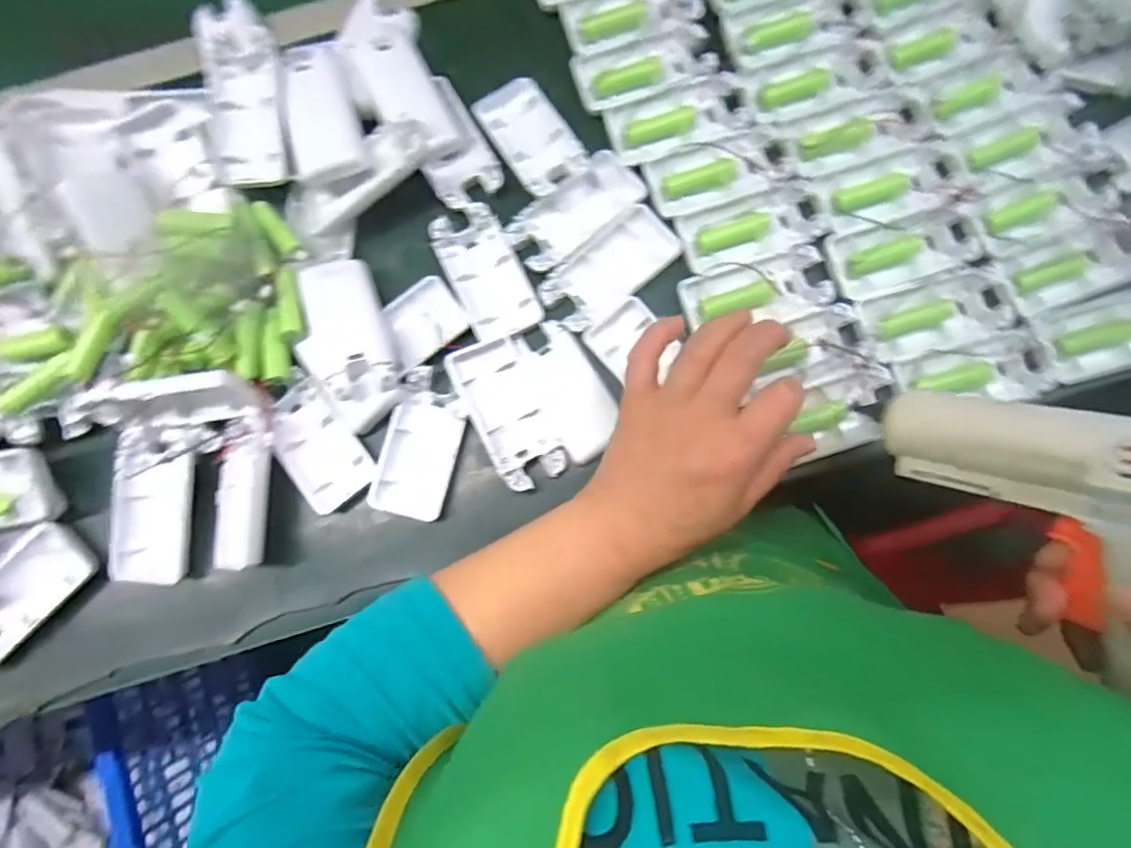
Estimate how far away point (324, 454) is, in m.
0.365
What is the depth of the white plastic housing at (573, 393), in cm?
38.1
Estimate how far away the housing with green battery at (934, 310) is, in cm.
38.1
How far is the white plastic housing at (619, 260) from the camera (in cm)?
39.1
